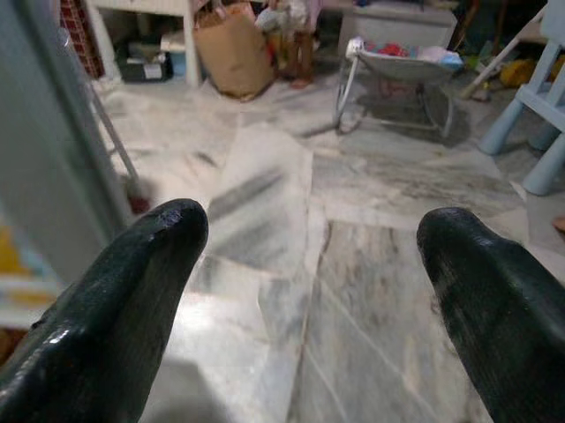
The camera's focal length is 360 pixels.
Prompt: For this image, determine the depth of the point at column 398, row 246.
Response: Around 41 inches.

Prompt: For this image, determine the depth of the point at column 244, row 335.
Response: Around 33 inches.

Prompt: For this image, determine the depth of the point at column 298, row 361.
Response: Around 32 inches.

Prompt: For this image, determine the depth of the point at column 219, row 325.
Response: Around 33 inches.

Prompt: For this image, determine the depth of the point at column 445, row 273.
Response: Around 3 inches.

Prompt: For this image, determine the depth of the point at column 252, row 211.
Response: Around 44 inches.

